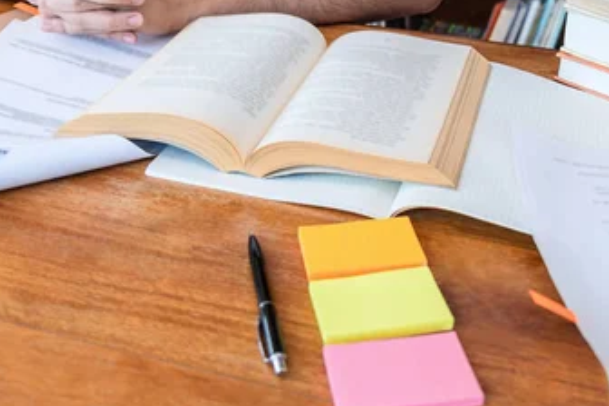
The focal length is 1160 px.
Taking its longest dimension, the open book seen at <301, 102> measures about 0.31m.
From the camera's viewpoint, the farther of the pink sticky note seen at <401, 377> and the open book seen at <301, 102> is the open book.
